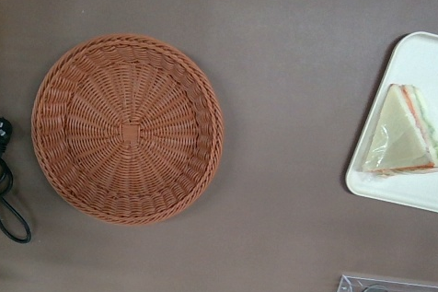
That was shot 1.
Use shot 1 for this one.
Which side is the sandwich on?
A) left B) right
B
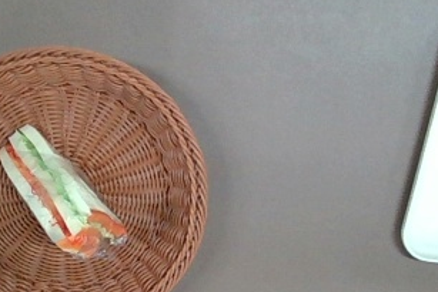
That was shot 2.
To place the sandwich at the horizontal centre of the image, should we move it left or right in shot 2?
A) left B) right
B
